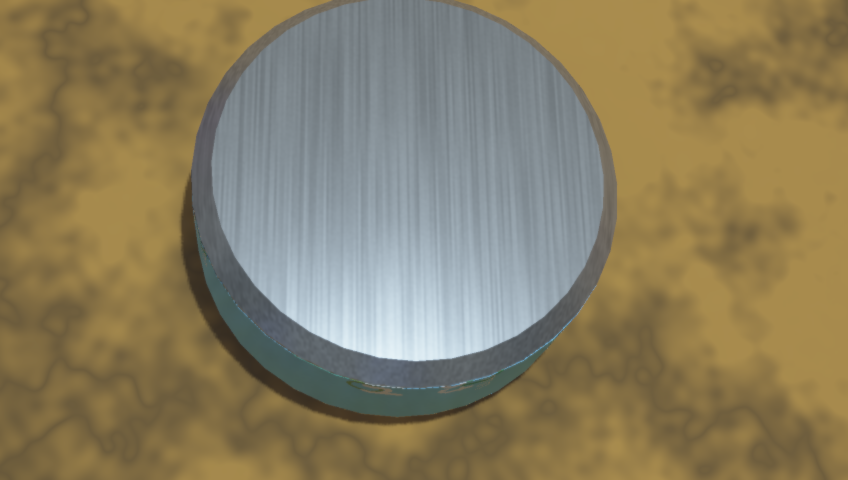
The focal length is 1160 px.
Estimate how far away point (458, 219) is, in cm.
22.3
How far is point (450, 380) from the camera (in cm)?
21.5
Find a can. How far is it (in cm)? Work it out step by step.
Pixel: (400, 203)
Opposite edges: (193, 208), (616, 208)
Span in the image = 616 - 193 = 423 px
Real span ≈ 8.3 cm
Depth = focal length * real span / span in the image = 1160 * 8.3 / 423 = 22.8 cm
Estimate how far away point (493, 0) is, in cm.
28.3
